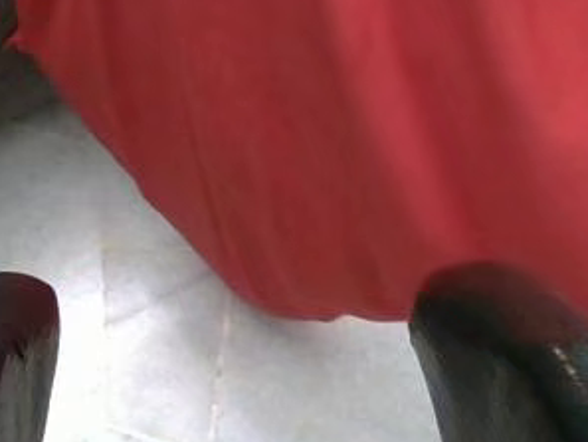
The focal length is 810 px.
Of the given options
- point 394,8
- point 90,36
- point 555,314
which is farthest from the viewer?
point 90,36

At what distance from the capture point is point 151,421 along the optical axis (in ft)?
2.431

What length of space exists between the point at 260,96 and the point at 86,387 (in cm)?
45.3

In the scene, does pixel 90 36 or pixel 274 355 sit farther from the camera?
pixel 274 355

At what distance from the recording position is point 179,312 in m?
0.780

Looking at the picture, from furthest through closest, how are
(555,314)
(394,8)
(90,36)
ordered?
(90,36), (394,8), (555,314)

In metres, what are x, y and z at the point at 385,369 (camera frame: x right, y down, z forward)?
(0.083, 0.139, 0.763)

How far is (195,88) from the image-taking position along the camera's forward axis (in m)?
0.433

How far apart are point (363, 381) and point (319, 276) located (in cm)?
33.5

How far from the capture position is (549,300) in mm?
89

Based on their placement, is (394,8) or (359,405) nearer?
(394,8)

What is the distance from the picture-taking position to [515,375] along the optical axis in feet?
0.257

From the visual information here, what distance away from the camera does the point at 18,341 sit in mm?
77

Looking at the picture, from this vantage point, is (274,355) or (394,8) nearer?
(394,8)

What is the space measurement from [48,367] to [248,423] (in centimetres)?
67.0

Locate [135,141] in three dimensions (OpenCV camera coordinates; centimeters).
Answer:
(-11.2, -5.6, 56.1)

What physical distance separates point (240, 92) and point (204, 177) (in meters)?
0.093

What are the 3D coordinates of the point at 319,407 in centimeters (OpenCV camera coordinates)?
(2.2, 17.3, 74.9)

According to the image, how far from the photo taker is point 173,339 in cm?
77.0

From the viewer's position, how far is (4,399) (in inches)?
2.75

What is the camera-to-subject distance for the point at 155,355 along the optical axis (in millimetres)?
764

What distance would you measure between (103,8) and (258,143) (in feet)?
0.506
